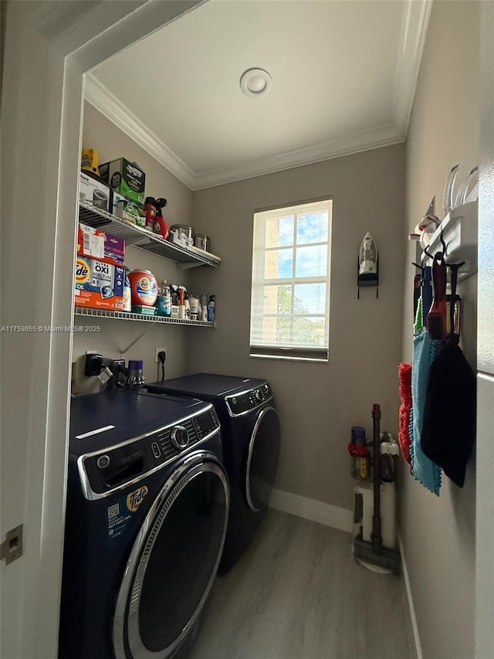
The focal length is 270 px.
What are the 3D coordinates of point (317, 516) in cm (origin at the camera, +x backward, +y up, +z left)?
(-183, -126, -48)

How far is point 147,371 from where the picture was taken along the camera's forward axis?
74.7 inches

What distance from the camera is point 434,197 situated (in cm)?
95

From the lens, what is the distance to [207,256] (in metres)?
2.04

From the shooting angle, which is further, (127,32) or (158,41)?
(158,41)

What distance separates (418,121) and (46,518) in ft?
6.48

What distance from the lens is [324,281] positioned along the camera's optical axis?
1954mm

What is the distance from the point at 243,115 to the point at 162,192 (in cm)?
77

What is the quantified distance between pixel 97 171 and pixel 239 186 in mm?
1092

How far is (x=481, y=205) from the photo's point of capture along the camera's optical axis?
302 mm

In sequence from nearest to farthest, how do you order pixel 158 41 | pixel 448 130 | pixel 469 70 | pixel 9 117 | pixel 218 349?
pixel 9 117 → pixel 469 70 → pixel 448 130 → pixel 158 41 → pixel 218 349

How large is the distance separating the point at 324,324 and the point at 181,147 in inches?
64.9

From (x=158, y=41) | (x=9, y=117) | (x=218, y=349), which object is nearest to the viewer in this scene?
(x=9, y=117)

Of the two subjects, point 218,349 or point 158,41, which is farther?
point 218,349

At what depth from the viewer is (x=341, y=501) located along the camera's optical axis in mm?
1780

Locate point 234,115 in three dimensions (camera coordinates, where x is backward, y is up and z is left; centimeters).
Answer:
(-167, 132, 8)

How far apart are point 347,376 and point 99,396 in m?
1.47

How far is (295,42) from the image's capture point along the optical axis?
48.9 inches

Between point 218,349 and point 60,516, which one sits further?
point 218,349

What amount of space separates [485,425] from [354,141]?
2.07 m

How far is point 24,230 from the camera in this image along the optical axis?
0.49 m

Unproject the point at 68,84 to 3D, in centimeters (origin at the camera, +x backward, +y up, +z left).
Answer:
(-55, 50, 37)

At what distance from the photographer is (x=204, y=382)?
1.75 metres
